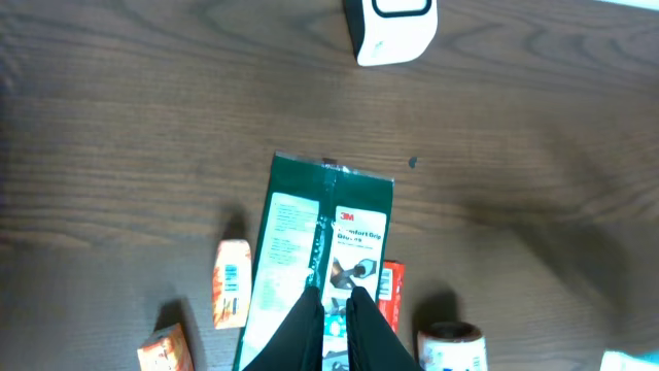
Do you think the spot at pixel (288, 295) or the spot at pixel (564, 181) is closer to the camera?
spot at pixel (288, 295)
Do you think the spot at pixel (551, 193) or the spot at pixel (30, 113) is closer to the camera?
spot at pixel (30, 113)
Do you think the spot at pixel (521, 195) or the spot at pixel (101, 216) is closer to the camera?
spot at pixel (101, 216)
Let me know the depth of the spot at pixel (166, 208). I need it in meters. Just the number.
0.331
